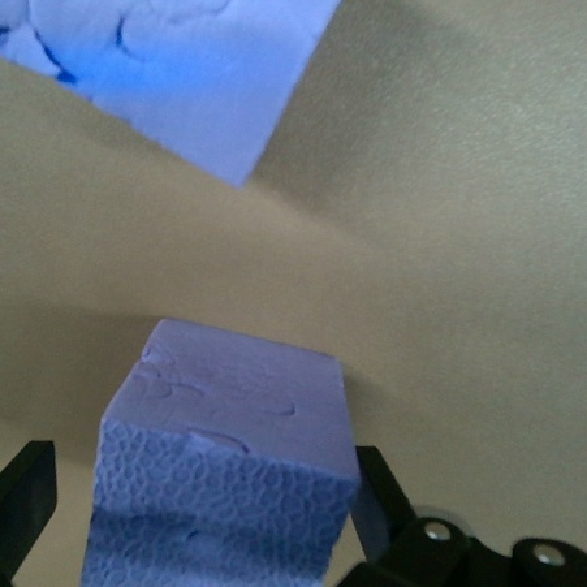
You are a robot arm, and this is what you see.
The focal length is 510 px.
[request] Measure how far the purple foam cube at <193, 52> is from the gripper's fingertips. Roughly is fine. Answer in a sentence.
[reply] Distance from the claw tips to the purple foam cube at <193, 52> is estimated at 13 cm.
